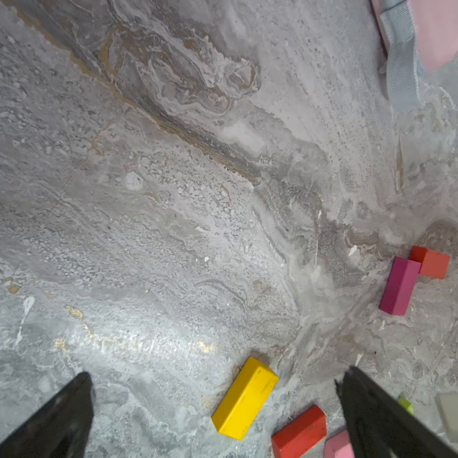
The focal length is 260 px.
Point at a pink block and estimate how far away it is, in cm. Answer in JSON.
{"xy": [404, 272], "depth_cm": 27.8}
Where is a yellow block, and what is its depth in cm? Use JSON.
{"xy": [253, 384], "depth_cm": 21.1}
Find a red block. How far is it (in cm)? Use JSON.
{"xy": [305, 431], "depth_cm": 25.6}
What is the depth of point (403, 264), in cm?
28.0
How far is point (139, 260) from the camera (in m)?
0.164
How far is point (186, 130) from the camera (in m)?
0.161
